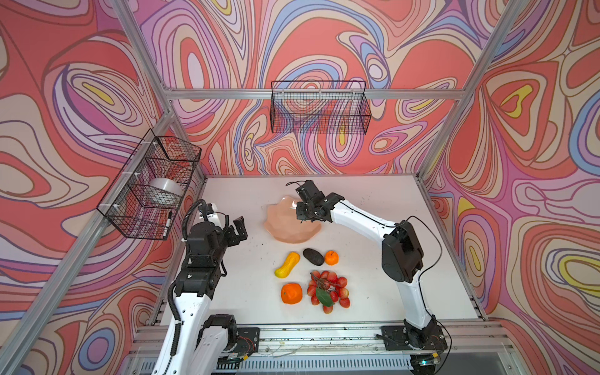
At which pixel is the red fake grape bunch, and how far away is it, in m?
(325, 288), 0.816 m
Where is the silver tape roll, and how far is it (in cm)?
(171, 185), 75.6 cm
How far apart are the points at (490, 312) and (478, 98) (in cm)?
79.9
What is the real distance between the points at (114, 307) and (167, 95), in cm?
76.8
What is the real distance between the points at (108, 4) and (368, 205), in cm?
117.9
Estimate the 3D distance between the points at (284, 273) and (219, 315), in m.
0.265
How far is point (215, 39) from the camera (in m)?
0.801
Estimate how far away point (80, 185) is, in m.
0.585
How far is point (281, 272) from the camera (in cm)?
86.1
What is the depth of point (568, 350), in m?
0.579
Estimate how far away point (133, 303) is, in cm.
75.4
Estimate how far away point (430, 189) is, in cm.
121.2
